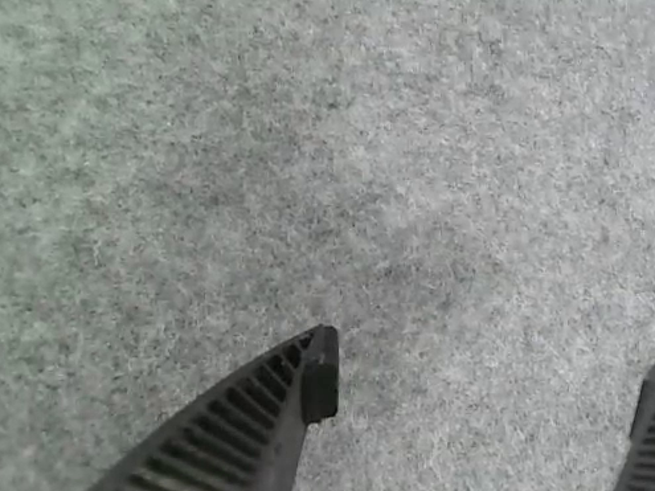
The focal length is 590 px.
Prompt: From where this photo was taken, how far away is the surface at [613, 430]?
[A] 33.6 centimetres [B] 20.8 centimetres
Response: B

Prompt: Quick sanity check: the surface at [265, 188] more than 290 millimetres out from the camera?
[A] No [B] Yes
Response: A

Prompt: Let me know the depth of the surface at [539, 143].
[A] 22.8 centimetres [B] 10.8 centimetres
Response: A

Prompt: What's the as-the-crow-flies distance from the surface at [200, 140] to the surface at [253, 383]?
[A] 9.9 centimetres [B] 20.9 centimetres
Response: A

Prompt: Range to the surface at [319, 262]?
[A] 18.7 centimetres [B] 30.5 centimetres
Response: A

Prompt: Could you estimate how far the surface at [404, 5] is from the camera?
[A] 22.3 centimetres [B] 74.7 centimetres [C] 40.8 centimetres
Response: A

